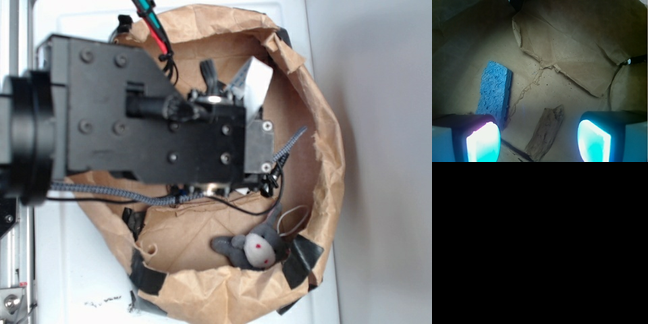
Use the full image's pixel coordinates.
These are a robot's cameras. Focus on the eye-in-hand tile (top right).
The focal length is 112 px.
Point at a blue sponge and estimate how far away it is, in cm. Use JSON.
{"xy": [494, 93], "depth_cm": 11.7}
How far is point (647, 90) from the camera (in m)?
0.10
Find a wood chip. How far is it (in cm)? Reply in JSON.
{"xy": [545, 133], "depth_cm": 12.5}
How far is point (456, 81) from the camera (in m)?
0.12
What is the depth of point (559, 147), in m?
0.13
